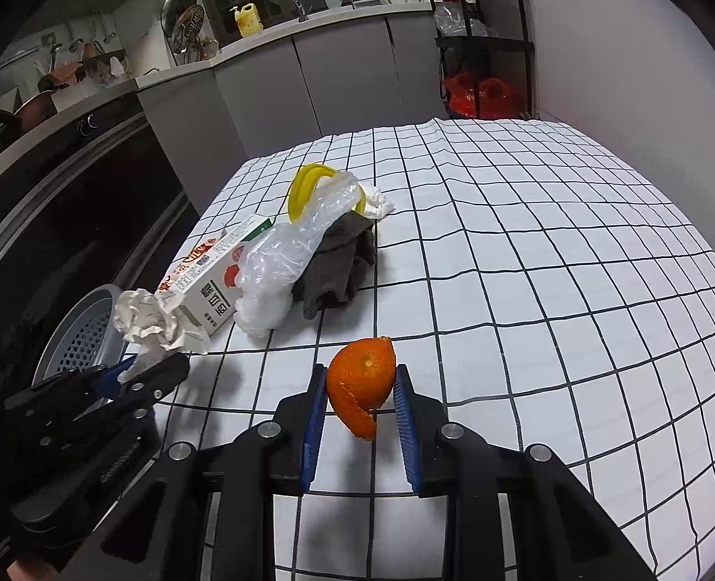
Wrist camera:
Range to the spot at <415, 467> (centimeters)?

It's roughly 6.6 cm from the lens.

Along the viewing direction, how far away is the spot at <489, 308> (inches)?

Looks like 7.1 in.

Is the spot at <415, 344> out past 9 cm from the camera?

yes

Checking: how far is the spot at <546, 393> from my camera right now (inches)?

Somewhere near 5.2 in.

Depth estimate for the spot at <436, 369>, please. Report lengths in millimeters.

About 162 mm from the camera.

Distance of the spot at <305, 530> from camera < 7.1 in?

yes

